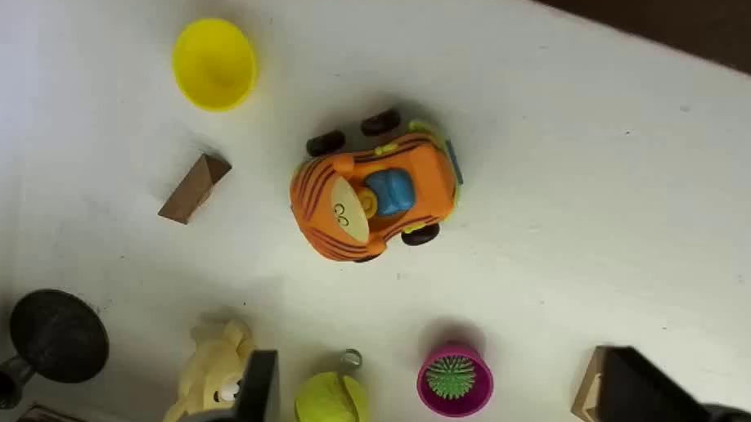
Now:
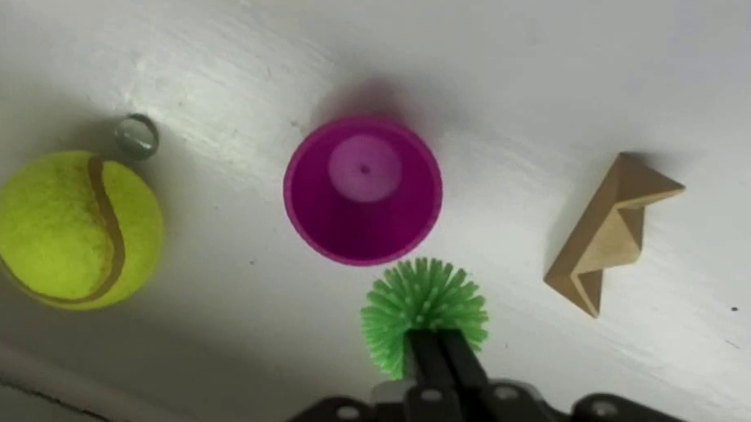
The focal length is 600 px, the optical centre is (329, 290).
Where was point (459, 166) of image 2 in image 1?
[507, 361]
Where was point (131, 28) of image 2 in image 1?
[350, 315]
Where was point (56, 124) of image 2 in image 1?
[311, 358]
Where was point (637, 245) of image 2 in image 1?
hidden
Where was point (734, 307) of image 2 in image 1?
hidden
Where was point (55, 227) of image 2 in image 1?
[330, 413]
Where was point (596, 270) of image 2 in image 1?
[594, 407]
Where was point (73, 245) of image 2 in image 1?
[338, 420]
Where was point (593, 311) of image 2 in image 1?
out of view
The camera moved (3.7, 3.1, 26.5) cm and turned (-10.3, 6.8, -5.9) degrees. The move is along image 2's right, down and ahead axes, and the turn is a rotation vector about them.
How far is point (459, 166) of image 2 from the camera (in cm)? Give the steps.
In image 1: (507, 361)
Lens distortion: small
With the camera's turn undone = (507, 361) rotated by (10.3, -6.8, 5.9) degrees = (428, 266)
Disparity in y = 266 - 166 = 100 px
Pixels from centre = 266 - 290 = -24 px
Depth = (focal length * move down - pixels from centre * move ahead) / disparity = (600 * 3.1 - (-24) * 26.5) / 100 = (1860 - (-636)) / 100 = 2496 / 100 = 25.0 cm
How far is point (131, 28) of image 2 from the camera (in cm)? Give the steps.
In image 1: (350, 315)
Lens distortion: small
With the camera's turn undone = (350, 315) rotated by (10.3, -6.8, 5.9) degrees = (281, 205)
Disparity in y = 205 - 28 = 177 px
Pixels from centre = 205 - 290 = -85 px
Depth = (focal length * move down - pixels from centre * move ahead) / disparity = (600 * 3.1 - (-85) * 26.5) / 177 = (1860 - (-2252.5)) / 177 = 4112.5 / 177 = 23.2 cm
